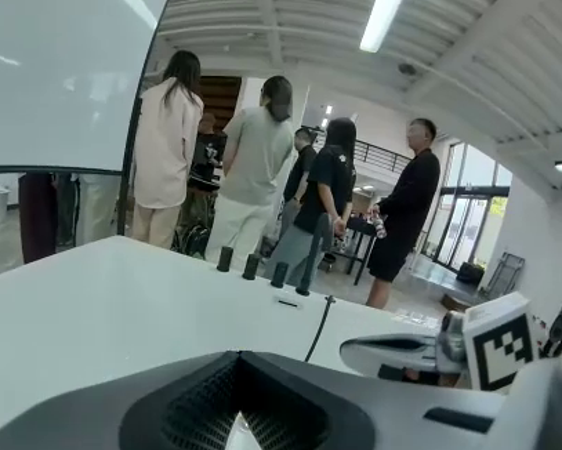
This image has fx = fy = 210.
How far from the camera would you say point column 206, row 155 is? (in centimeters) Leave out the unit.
236.7
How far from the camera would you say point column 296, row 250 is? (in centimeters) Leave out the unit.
139.3
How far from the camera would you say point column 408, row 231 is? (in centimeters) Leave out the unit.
142.2
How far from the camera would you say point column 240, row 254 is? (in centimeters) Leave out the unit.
132.4
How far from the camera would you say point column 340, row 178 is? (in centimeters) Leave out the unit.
131.2
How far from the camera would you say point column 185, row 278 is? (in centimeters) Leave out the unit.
58.9
